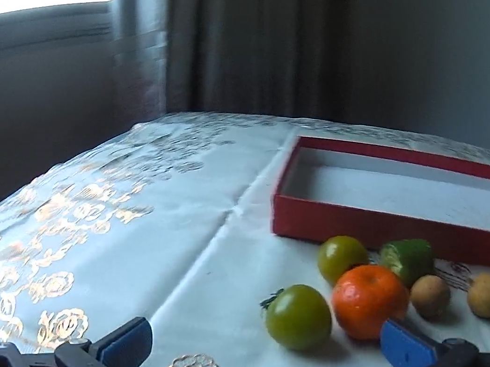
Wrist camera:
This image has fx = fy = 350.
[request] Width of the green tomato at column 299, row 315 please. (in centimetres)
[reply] I'd say 3.4 centimetres.
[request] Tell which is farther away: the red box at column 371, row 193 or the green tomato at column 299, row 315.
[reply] The farther one is the red box.
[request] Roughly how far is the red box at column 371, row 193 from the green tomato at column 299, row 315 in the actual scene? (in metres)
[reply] Approximately 0.225 metres.
